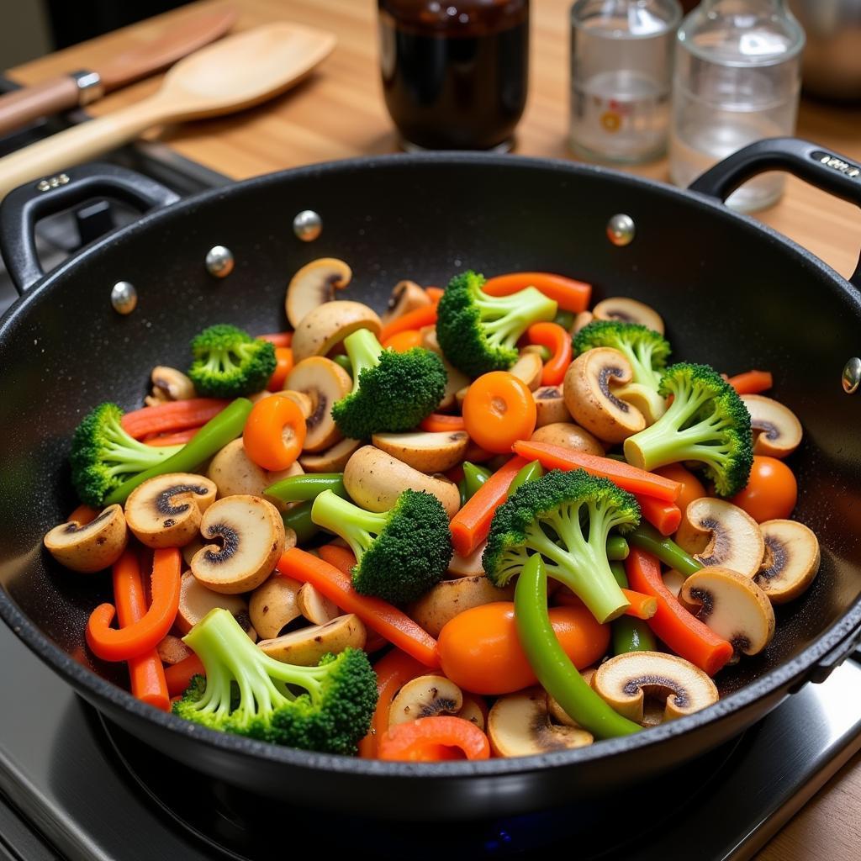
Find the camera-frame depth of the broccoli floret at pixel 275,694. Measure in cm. 49
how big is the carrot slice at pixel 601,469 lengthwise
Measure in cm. 6
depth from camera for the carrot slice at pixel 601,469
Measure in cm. 54
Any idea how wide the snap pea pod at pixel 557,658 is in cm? 1
